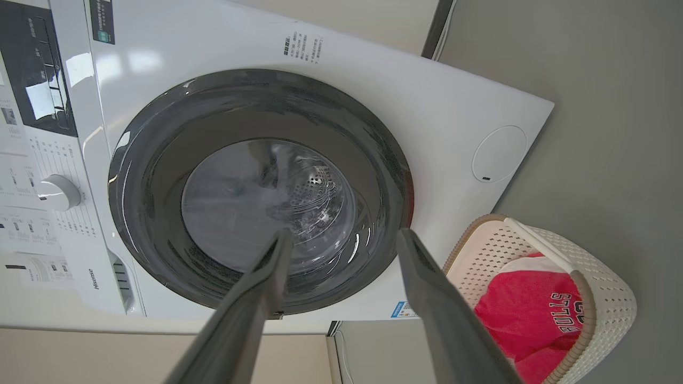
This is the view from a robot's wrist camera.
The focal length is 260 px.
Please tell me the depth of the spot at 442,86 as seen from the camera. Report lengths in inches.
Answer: 16.7
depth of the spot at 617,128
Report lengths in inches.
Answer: 15.4
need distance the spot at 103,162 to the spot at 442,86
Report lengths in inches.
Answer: 22.4
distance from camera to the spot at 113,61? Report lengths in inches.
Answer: 13.9
